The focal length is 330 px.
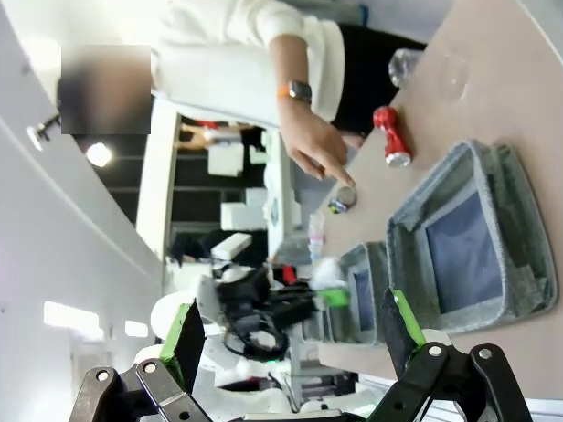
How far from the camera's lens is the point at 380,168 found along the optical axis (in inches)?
30.41

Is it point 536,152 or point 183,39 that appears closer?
point 536,152

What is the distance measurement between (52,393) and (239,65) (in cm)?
260.8

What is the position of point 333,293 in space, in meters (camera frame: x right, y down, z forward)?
(0.070, 0.112, 0.442)

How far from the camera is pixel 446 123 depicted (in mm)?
508

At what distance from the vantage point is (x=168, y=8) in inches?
28.38

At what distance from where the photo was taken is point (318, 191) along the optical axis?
14.675ft

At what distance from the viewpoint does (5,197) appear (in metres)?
1.605

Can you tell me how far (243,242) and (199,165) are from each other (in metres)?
6.612

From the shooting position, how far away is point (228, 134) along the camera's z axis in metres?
4.611

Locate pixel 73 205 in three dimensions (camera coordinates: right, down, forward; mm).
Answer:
(-1907, -60, 2655)

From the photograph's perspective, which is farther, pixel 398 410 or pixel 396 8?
pixel 396 8

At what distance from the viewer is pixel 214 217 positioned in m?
6.684

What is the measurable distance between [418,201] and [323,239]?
732 mm

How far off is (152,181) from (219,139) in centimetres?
246.2

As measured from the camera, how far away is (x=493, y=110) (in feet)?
1.290

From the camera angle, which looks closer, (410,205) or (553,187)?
(553,187)
